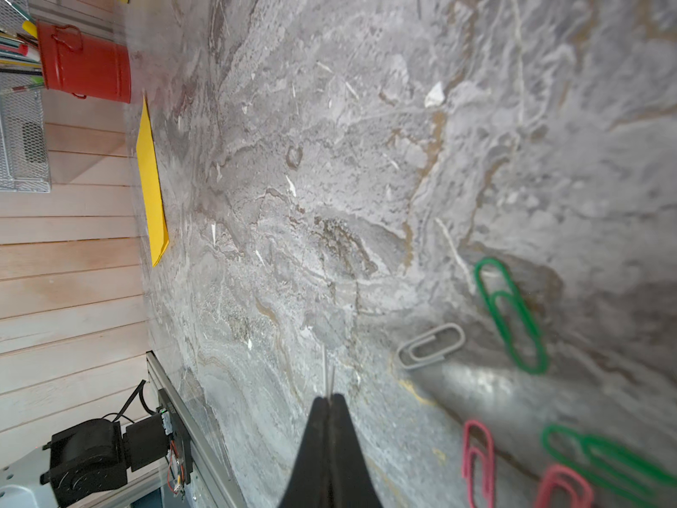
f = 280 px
**Question:** what depth is the point at (493, 443) at
**Answer:** About 84 millimetres from the camera.

**Question:** What distance separates the point at (527, 439) from the point at (16, 52)?
**Answer:** roughly 714 millimetres

**Question:** Estimate the distance that separates the yellow document at pixel (151, 184) and the silvery paperclip at pixel (329, 378).
**Answer:** They're about 449 millimetres apart.

**Question:** Say how much deeper the yellow document at pixel (151, 184) sits than the silvery paperclip at pixel (329, 378).
**Answer:** Just about 300 millimetres.

